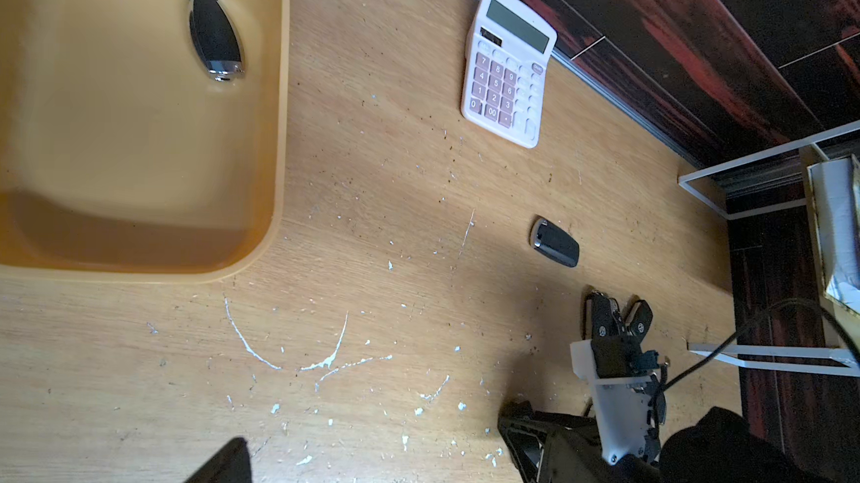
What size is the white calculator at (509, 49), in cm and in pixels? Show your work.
Real size ≈ 15.8 cm
Opposite edges: (495, 133), (519, 0)
Size in pixels = √((519 − 495)² + (133 − 0)²) = 135 px
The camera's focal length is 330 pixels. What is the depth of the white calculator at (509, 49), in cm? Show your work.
Distance = focal length × real size ÷ size in pixels = 330 × 15.8 ÷ 135 = 38.6 cm
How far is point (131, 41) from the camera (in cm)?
24.6
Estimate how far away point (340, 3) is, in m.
0.342
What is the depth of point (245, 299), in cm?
26.2
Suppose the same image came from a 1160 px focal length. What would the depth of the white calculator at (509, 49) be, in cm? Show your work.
Distance = focal length × real size ÷ size in pixels = 1160 × 15.8 ÷ 135 = 135.8 cm
